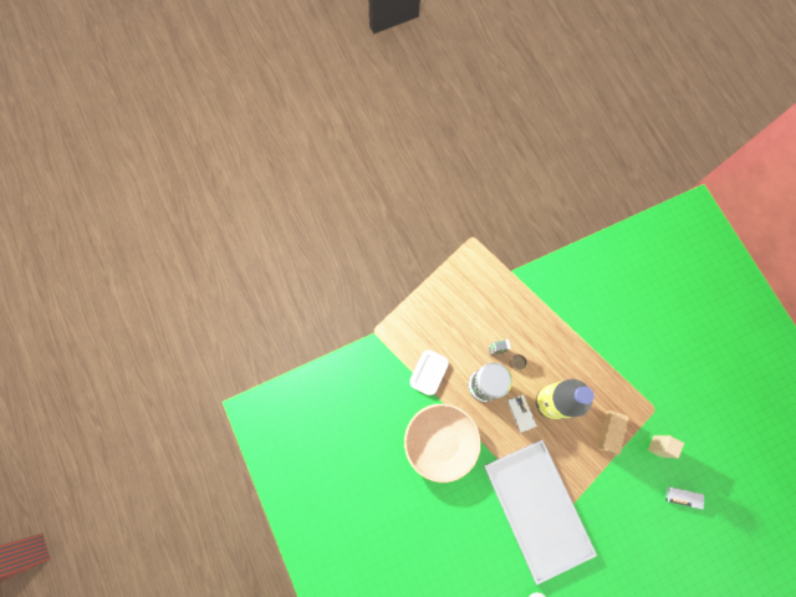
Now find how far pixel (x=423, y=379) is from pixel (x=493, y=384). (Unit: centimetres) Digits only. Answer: 16.8
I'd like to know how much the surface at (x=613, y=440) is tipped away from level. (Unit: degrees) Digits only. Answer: 0
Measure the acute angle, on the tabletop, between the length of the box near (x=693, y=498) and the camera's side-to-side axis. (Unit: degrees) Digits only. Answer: 12
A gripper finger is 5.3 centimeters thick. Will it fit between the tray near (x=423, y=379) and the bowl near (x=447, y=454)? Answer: No
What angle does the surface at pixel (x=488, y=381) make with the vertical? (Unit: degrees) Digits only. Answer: 90
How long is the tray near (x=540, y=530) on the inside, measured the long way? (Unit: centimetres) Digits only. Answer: 22.5
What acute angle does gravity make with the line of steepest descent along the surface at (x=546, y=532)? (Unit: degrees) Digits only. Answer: 90
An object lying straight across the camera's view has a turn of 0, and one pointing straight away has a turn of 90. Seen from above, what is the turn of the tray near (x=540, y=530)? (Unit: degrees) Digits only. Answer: 67
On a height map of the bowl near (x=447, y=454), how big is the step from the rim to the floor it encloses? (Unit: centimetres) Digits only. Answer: 4.3
